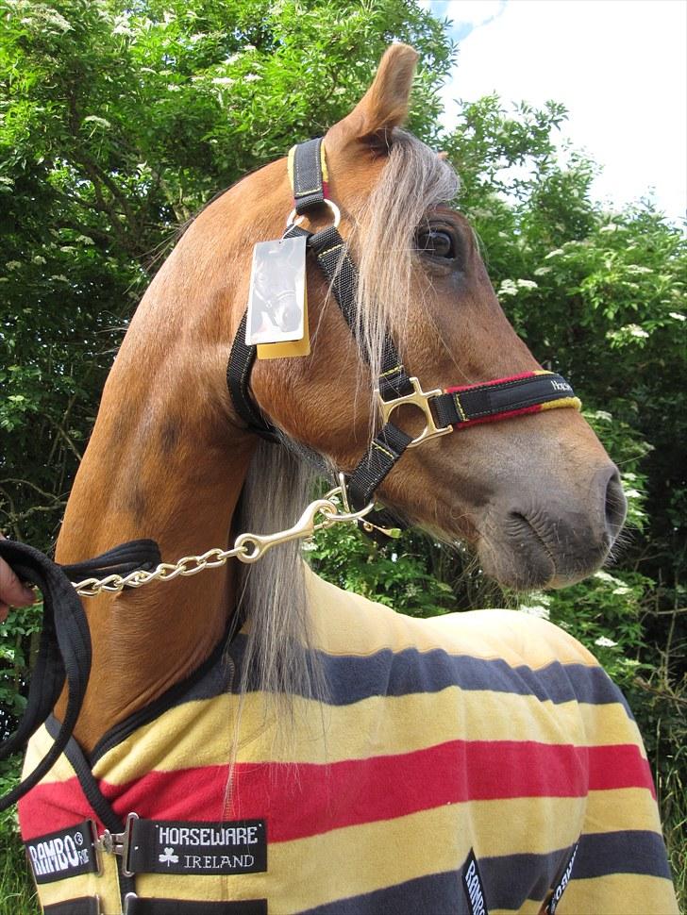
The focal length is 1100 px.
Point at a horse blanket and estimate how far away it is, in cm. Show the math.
Pixel: (369, 784)
Endpoints: (20, 803), (647, 765)
Size in pixels = sqrt((647 - 20)^2 + (803 - 765)^2) = 628 px
Physical size: about 68.7 cm
Depth = focal length * physical size / size in pixels = 1100 * 68.7 / 628 = 120.3 cm
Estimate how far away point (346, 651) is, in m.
1.23
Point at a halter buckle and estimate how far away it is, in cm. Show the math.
Pixel: (424, 407)
Endpoints: (377, 388), (446, 434)
Size in pixels = sqrt((446 - 377)^2 + (434 - 388)^2) = 83 px
Physical size: about 8.0 cm
Depth = focal length * physical size / size in pixels = 1100 * 8.0 / 83 = 106.0 cm
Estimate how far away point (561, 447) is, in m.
1.04
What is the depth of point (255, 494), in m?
1.20
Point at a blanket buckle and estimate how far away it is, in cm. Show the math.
Pixel: (118, 843)
Endpoints: (124, 875), (127, 814)
Size in pixels = sqrt((127 - 124)^2 + (875 - 814)^2) = 61 px
Physical size: about 5.8 cm
Depth = focal length * physical size / size in pixels = 1100 * 5.8 / 61 = 104.6 cm
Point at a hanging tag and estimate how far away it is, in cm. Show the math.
Pixel: (276, 292)
Endpoints: (271, 342), (283, 239)
Size in pixels = sqrt((283 - 271)^2 + (342 - 239)^2) = 104 px
Physical size: about 10.1 cm
Depth = focal length * physical size / size in pixels = 1100 * 10.1 / 104 = 106.8 cm
